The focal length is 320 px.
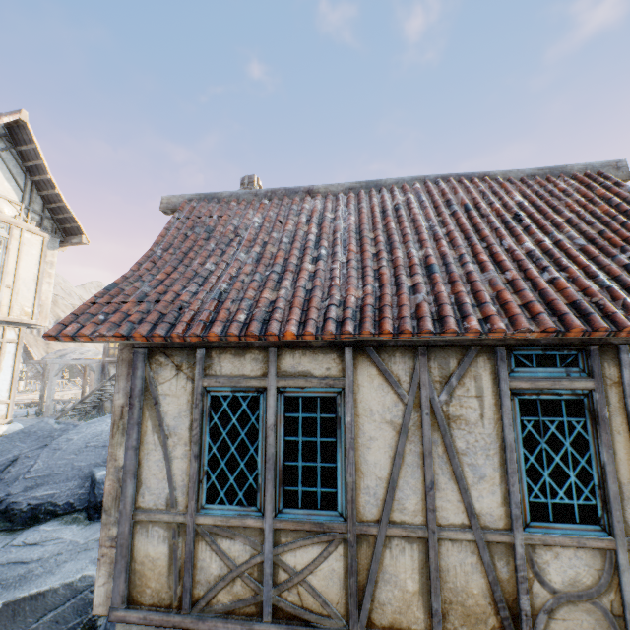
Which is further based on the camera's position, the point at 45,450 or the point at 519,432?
the point at 45,450

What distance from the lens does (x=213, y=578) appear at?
3.31 meters

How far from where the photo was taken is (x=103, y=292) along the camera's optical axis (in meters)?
4.15

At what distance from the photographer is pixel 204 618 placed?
10.5ft

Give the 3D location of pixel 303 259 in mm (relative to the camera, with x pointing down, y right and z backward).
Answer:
(-759, -155, -4301)

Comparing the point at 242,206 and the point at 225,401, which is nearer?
the point at 225,401

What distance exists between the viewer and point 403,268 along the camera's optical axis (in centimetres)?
389

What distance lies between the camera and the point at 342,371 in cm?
348

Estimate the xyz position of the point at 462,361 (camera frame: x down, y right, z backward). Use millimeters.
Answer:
(495, 1559, -3338)

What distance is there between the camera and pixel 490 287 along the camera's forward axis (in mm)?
3469

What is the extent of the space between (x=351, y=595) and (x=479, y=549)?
1.32 meters

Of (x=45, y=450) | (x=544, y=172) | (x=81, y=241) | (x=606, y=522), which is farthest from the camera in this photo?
(x=81, y=241)

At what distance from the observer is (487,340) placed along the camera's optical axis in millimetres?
3299

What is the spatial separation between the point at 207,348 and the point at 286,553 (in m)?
2.33

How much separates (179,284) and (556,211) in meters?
5.42

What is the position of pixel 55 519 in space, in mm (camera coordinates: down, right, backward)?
(3288, -4175, -5070)

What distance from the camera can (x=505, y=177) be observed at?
18.4ft

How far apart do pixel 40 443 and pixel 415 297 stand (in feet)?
25.1

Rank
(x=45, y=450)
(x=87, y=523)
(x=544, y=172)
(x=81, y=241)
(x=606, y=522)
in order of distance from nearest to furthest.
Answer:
(x=606, y=522), (x=87, y=523), (x=544, y=172), (x=45, y=450), (x=81, y=241)

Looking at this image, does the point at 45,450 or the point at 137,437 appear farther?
the point at 45,450

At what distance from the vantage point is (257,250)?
4645 millimetres

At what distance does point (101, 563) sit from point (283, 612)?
209cm

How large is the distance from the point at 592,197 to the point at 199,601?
24.0ft
